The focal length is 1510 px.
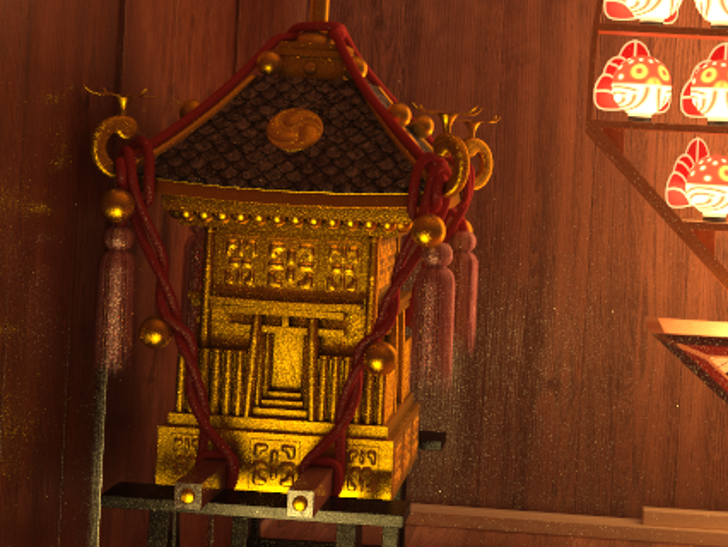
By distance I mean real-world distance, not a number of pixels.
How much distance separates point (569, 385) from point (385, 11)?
3.71 feet

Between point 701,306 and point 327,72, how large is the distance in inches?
71.2

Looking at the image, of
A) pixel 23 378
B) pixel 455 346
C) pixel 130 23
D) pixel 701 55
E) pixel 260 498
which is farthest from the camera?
pixel 701 55

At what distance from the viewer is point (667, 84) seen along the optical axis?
11.1ft

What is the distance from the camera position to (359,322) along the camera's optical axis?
2.48 meters

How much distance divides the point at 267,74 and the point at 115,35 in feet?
0.83

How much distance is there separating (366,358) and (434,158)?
0.33 m

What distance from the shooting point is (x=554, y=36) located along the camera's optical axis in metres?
4.01

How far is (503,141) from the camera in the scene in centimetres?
405

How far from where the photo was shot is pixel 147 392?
2844 mm

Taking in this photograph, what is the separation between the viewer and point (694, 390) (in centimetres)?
403

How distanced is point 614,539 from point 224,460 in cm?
182

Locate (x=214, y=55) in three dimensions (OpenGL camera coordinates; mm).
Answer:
(-308, 452, -3148)

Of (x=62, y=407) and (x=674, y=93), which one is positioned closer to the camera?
(x=62, y=407)

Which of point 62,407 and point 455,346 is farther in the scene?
point 455,346

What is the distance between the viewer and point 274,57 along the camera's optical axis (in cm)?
251

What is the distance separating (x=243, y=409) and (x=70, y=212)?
42 centimetres

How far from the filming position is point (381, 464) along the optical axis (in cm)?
244

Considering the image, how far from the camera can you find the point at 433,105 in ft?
13.4

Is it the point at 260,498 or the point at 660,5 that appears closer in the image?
the point at 260,498

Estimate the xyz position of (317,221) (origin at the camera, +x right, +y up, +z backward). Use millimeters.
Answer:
(-73, 84, -2415)

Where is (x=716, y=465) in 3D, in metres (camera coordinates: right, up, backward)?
(0.95, -0.52, -4.03)

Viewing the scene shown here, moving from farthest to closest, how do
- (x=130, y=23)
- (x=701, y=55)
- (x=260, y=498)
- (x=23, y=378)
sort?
1. (x=701, y=55)
2. (x=130, y=23)
3. (x=260, y=498)
4. (x=23, y=378)
